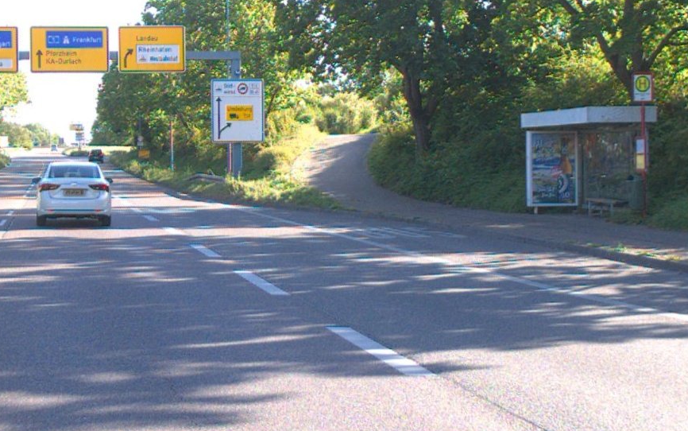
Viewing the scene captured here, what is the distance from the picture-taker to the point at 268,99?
65.9 m

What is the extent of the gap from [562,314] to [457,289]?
2.53 m

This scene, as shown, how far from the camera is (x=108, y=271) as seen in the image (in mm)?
17204

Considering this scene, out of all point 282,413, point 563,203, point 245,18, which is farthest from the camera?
point 245,18

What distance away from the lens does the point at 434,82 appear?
42.2m

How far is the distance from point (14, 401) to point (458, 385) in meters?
3.01

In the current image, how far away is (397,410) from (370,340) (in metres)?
3.00

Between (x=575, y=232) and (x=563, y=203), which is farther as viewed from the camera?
(x=563, y=203)

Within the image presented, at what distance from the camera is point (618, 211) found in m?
29.4

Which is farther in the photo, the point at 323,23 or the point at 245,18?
the point at 245,18

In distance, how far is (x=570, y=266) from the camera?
1928cm

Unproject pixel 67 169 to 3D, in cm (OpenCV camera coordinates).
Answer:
(-627, -98, 2872)

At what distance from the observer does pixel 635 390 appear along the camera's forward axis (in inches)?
341

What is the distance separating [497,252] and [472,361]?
1206 centimetres

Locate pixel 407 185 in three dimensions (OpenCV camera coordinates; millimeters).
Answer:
(2135, -951, 43435)

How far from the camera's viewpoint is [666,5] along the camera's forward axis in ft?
109

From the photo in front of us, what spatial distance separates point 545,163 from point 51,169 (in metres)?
12.9

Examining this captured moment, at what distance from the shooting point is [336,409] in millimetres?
7989

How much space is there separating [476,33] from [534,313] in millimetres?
27153

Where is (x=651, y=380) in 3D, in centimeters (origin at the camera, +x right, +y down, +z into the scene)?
(215, 110, 935)

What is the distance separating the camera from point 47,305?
13085mm

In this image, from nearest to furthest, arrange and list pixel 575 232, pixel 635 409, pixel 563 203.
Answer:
pixel 635 409
pixel 575 232
pixel 563 203

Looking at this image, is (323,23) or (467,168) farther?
(323,23)
